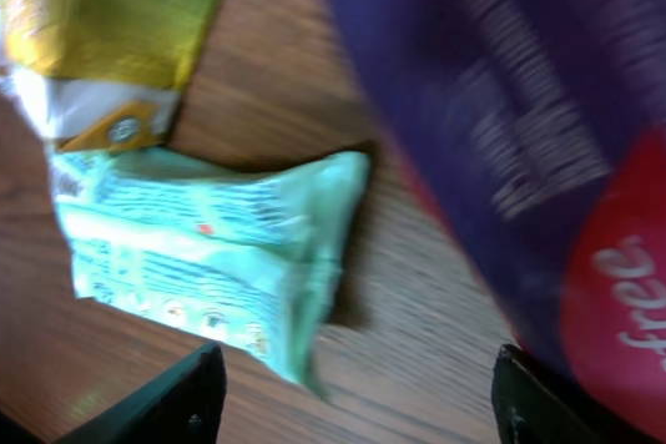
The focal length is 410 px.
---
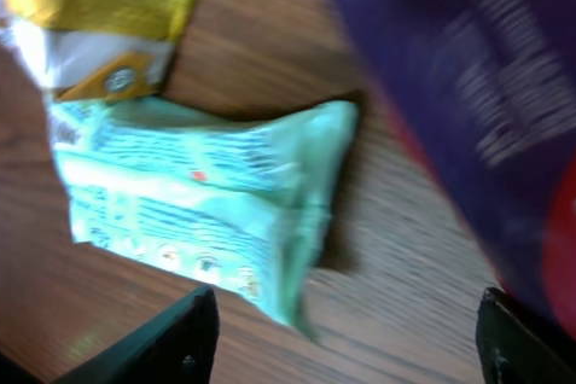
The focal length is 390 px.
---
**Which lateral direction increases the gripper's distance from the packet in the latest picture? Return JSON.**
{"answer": "right"}

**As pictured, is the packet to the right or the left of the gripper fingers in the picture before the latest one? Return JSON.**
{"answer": "left"}

